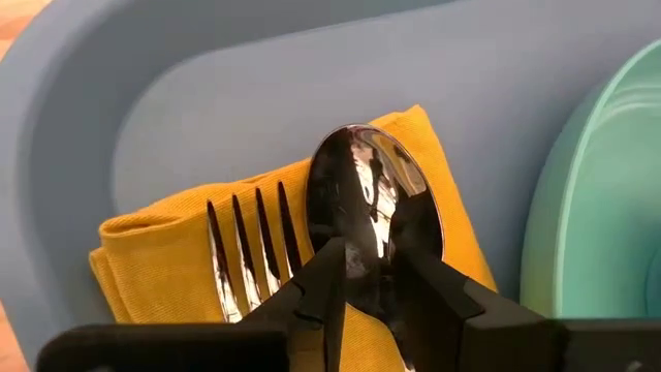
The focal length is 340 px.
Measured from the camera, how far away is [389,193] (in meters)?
0.104

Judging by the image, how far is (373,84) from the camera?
13.0 centimetres

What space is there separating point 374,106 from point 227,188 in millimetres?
65

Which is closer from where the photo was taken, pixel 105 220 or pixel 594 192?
pixel 105 220

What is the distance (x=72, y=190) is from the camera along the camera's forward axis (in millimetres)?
83

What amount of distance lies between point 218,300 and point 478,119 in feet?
0.410

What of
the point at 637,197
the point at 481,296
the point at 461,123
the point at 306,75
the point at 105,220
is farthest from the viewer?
the point at 637,197

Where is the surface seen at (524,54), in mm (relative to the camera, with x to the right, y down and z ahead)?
(91, -64, 157)

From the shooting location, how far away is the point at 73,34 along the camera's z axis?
3.16 inches

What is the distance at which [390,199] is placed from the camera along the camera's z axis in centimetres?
10.3

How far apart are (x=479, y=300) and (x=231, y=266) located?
2.56 inches

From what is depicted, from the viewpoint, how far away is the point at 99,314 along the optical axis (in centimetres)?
8.2

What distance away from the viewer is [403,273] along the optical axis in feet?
0.294

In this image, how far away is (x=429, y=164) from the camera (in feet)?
0.425

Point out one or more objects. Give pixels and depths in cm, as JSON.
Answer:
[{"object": "napkin", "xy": [170, 264], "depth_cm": 8.9}, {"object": "spoon", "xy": [367, 196], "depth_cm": 10.2}, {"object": "fork", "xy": [246, 252], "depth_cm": 9.6}]

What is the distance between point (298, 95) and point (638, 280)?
18.4 cm

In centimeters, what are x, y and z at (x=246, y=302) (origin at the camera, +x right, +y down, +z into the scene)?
(-2.5, 3.3, 9.7)

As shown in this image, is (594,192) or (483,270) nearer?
(483,270)
